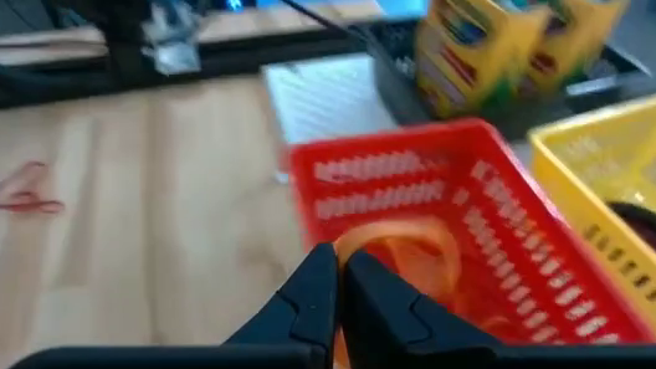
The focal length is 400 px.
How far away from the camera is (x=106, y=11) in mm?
450

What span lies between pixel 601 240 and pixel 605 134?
0.08m

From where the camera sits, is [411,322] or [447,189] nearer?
[411,322]

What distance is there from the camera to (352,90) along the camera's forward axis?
325mm

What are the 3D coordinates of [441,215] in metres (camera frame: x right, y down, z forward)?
(0.069, 0.019, 0.251)

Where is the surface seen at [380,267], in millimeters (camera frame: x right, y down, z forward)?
(11, 18, 89)

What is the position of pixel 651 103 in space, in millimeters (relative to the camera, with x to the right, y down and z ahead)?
(179, -45, 234)

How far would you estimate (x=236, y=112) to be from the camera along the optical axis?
511 mm

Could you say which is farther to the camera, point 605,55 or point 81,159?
point 81,159

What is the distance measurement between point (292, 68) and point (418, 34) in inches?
4.20

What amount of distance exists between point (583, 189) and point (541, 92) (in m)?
0.09

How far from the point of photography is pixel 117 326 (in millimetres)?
326

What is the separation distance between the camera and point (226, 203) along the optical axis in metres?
0.42

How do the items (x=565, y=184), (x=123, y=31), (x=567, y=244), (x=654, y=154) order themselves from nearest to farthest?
(x=567, y=244) → (x=565, y=184) → (x=654, y=154) → (x=123, y=31)

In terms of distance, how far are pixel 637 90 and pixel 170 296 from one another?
376 millimetres

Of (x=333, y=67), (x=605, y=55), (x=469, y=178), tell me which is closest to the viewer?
(x=469, y=178)

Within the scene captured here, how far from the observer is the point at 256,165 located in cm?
45.3

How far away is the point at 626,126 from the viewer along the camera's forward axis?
236 mm

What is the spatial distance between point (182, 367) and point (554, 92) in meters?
0.28

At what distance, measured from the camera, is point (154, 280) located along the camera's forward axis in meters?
0.35

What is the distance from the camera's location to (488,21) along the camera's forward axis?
229 mm

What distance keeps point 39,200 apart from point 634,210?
1.647 ft

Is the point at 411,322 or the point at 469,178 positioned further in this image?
the point at 469,178
